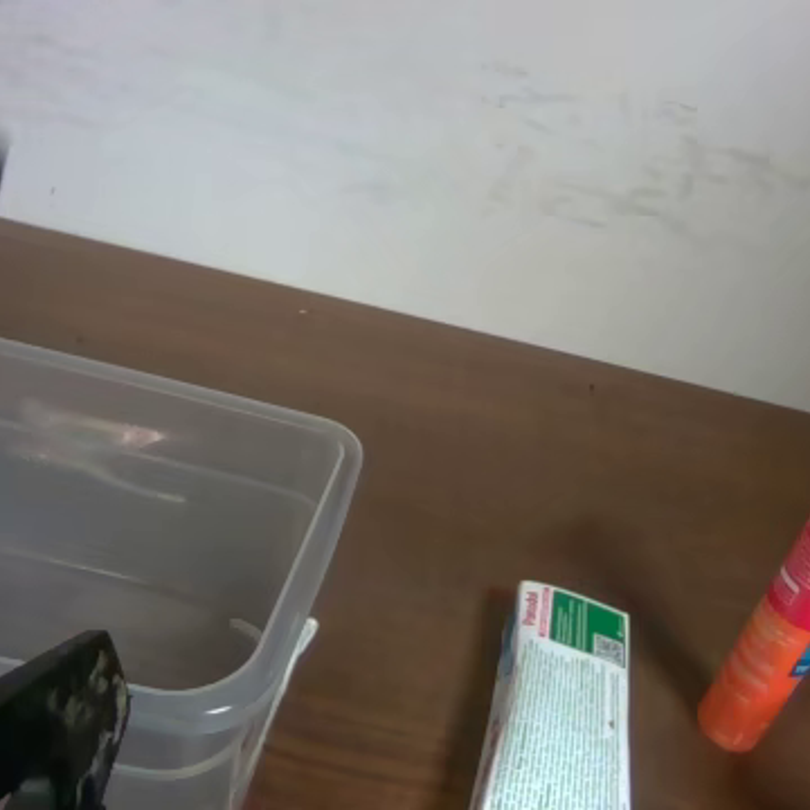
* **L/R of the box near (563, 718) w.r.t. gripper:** Right.
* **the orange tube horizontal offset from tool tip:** 4.8 in to the right.
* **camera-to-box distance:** 10.4 in.
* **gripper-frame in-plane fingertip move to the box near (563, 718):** 1.2 in to the right and 5.6 in down.
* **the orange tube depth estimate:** 10.5 in.
